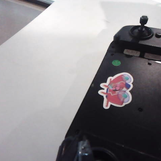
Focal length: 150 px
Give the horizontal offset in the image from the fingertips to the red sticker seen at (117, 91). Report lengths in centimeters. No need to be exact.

For the red sticker seen at (117, 91): 3 centimeters to the right.

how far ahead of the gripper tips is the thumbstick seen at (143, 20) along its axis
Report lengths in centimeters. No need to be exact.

I'd say 13 centimeters.

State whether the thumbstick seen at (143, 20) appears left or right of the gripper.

Right.

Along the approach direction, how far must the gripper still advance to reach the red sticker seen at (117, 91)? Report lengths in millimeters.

Something like 68 millimeters.

